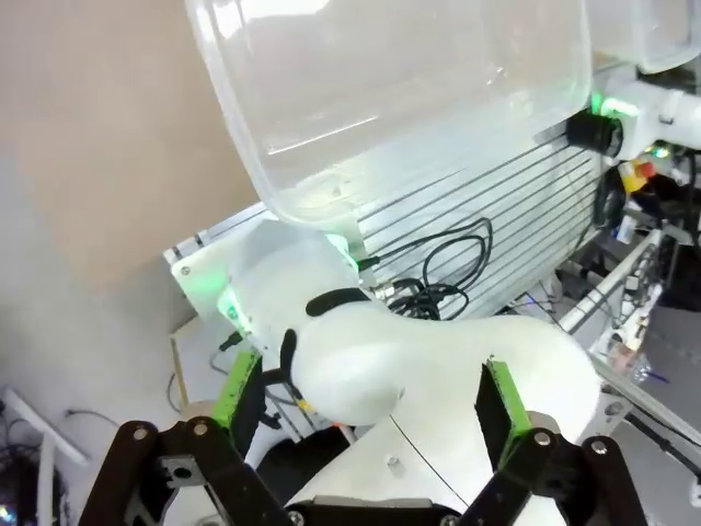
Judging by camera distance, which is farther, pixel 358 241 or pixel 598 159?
pixel 598 159

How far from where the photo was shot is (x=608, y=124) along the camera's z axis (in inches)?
24.49

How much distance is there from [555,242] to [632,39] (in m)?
0.543

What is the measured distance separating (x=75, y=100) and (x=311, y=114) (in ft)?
0.631

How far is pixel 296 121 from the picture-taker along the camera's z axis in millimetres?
310

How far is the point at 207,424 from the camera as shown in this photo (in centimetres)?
9.7

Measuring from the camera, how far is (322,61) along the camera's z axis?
297 millimetres

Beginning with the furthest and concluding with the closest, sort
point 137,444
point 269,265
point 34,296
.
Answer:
point 34,296 → point 269,265 → point 137,444

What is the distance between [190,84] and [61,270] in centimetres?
110.1

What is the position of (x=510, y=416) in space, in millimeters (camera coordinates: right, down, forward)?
(47, 43, 104)

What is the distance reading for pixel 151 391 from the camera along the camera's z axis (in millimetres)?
1349

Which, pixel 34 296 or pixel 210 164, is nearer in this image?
pixel 210 164

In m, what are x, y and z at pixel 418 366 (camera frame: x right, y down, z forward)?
(0.050, 0.072, 0.283)

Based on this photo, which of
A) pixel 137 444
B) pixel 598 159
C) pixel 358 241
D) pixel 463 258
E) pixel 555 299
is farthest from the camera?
pixel 555 299

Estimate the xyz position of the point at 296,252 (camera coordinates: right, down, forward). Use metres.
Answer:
(-0.061, -0.018, 0.437)

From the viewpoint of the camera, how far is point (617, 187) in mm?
818

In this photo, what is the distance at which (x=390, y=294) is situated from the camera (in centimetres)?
60.0

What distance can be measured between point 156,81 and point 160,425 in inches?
61.84

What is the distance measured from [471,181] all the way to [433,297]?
0.203 meters

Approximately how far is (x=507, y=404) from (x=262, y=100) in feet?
0.911

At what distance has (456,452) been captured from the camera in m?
0.220

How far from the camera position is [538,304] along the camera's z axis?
87.1 cm

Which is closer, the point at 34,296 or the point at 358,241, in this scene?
the point at 358,241
